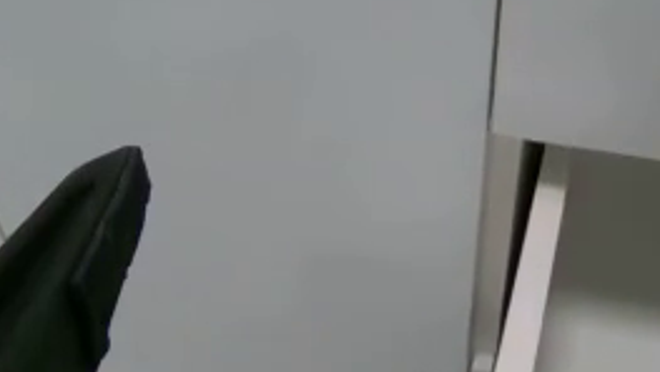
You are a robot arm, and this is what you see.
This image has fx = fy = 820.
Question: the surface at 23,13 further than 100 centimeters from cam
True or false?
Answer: false

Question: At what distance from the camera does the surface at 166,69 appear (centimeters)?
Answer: 52.4

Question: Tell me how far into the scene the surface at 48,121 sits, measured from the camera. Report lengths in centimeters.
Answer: 58.8

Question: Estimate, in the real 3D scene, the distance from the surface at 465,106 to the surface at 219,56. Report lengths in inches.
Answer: 6.0

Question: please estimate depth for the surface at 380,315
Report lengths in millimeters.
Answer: 601

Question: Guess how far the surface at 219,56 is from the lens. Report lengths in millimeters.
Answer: 504

